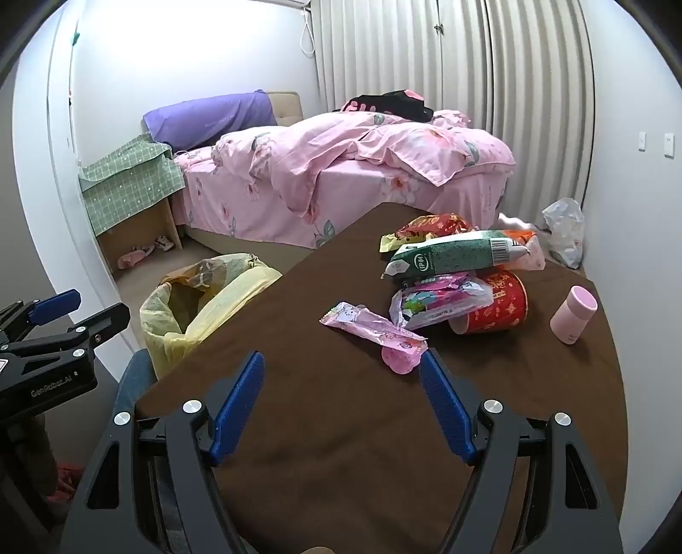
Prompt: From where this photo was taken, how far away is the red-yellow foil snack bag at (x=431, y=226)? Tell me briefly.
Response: 0.347 m.

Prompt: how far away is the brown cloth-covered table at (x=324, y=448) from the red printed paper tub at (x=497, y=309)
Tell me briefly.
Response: About 0.219 m apart.

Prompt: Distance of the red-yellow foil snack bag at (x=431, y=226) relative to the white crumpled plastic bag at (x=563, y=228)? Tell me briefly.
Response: Around 1.621 m.

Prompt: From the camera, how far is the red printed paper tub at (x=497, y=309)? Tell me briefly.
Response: About 0.248 m from the camera.

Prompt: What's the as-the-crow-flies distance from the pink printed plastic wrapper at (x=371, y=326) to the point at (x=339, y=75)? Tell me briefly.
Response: It's about 2.908 m.

